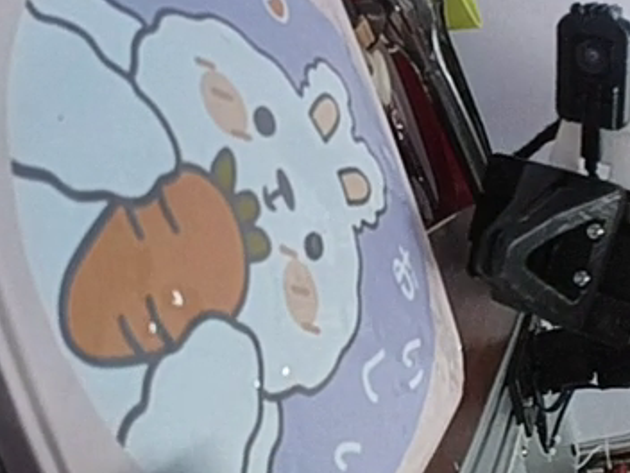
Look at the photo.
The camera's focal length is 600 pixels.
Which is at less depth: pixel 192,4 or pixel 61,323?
Pixel 61,323.

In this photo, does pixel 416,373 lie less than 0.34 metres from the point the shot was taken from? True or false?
True.

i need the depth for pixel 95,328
About 0.085 metres.

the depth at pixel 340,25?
About 0.209 metres.

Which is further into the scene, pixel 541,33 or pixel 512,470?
Pixel 541,33.

